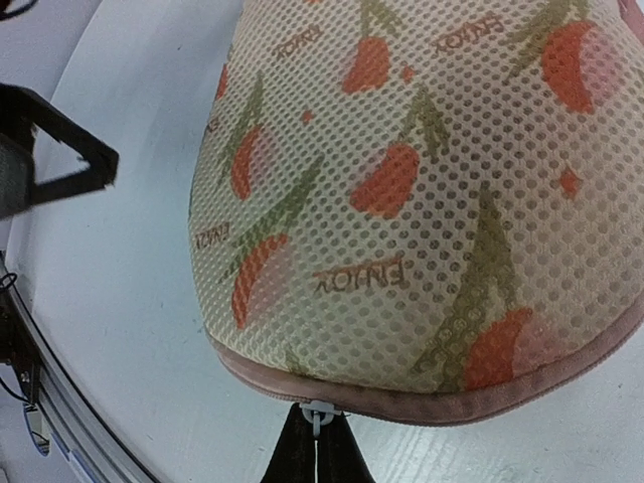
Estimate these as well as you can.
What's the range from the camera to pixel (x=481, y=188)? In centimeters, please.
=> 7.2
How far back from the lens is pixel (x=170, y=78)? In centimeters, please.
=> 25.3
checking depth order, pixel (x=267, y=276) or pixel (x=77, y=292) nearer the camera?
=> pixel (x=267, y=276)
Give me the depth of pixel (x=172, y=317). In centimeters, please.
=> 20.9
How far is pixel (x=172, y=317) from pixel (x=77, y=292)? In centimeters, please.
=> 14.7
